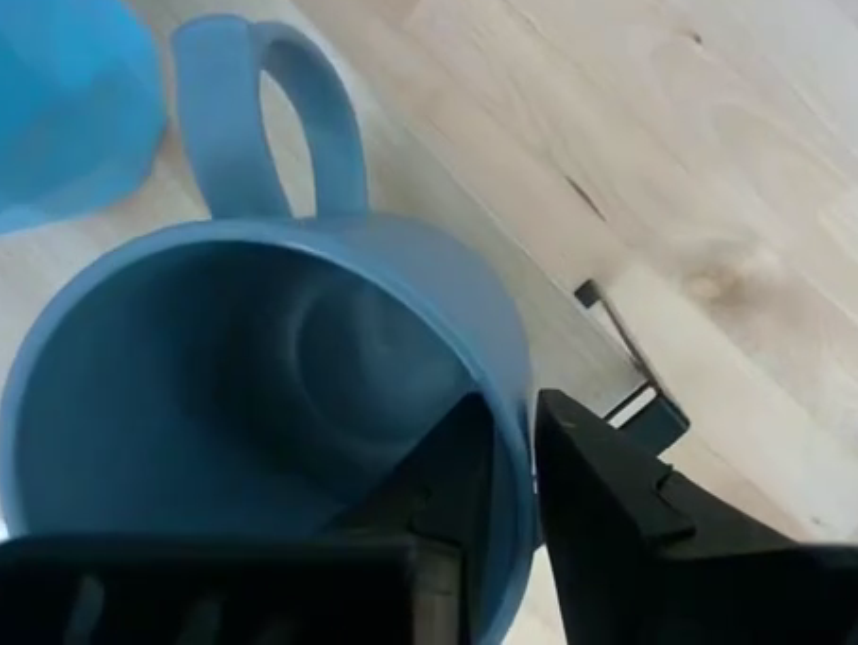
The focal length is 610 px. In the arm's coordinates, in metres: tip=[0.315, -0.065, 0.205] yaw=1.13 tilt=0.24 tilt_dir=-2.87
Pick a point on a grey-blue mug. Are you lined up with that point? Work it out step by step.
Grey-blue mug: at (254, 352)
Spot straight below the gripper: (533, 340)
Gap right in the picture ≈ -0.061 m
Gap up in the picture ≈ 0.005 m
Picture right, in the arm's axes = (cos(yaw), sin(yaw)) = (cos(1.13), sin(1.13)) = (0.427, 0.904)
Picture up, in the arm's axes = (-sin(yaw), cos(yaw)) = (-0.904, 0.427)
Move = gap right × picture right + gap up × picture up = -0.061 × (0.427, 0.904) + 0.005 × (-0.904, 0.427) = (-0.031, -0.053) m
Goal = tip + move = (0.315, -0.065) + (-0.031, -0.053) = (0.284, -0.118) m
Distance to move = √((-0.031)² + (-0.053)²) = 0.061 m
Lined up (within 0.02 m)? 0.061 ≥ 0.02, so no
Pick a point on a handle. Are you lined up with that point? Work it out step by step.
Handle: at (229, 48)
Spot straight below the gripper: (533, 340)
Gap right in the picture ≈ -0.041 m
Gap up in the picture ≈ 0.060 m
Picture right, in the arm's axes = (cos(yaw), sin(yaw)) = (cos(1.13), sin(1.13)) = (0.427, 0.904)
Picture up, in the arm's axes = (-sin(yaw), cos(yaw)) = (-0.904, 0.427)
Move = gap right × picture right + gap up × picture up = -0.041 × (0.427, 0.904) + 0.060 × (-0.904, 0.427) = (-0.072, -0.011) m
Goal = tip + move = (0.315, -0.065) + (-0.072, -0.011) = (0.243, -0.076) m
Distance to move = √((-0.072)² + (-0.011)²) = 0.073 m
Lined up (within 0.02 m)? 0.073 ≥ 0.02, so no
